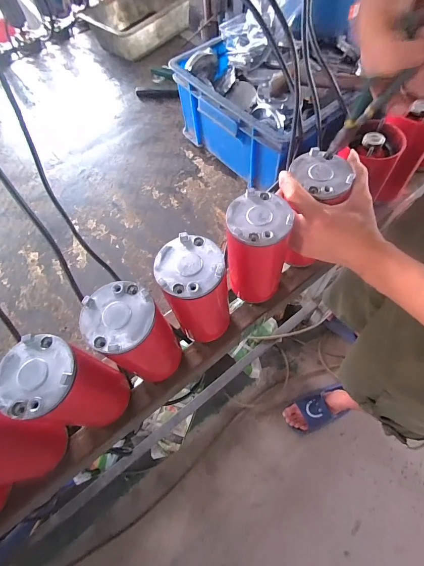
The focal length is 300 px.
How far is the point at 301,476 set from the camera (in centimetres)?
107.7

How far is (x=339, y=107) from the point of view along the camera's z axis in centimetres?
46.3

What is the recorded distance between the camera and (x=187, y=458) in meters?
1.13

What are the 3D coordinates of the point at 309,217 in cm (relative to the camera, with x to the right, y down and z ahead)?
(11.4, -7.7, 35.3)

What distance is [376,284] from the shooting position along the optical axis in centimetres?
36.5

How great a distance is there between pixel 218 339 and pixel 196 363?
0.05 metres

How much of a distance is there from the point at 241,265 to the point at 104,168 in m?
0.38

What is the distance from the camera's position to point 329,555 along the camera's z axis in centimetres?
97.0

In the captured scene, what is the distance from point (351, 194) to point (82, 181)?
531 millimetres

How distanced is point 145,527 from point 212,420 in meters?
0.42

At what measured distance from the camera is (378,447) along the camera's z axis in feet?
3.52

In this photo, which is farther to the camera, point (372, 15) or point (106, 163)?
point (106, 163)

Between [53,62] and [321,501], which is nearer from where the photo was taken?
[53,62]

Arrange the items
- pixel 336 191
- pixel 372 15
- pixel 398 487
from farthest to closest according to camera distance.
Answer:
pixel 398 487, pixel 336 191, pixel 372 15

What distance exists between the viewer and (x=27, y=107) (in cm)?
76.9

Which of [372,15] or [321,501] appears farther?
[321,501]

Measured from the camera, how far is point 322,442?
109.8 centimetres

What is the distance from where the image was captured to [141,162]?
25.08 inches

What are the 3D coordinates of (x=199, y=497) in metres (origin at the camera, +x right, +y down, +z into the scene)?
(-0.044, 0.732, 1.022)

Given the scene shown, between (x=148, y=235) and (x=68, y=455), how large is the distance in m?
0.36

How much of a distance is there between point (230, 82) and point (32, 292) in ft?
1.68

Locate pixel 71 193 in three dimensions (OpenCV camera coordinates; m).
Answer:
(-0.290, -0.185, 0.619)

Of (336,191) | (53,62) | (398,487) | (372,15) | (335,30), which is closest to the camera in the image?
(372,15)
